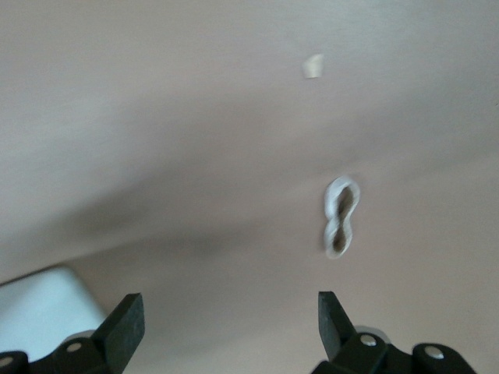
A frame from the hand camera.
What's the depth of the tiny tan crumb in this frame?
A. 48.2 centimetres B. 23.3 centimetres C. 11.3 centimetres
B
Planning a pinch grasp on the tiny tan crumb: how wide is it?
1.6 centimetres.
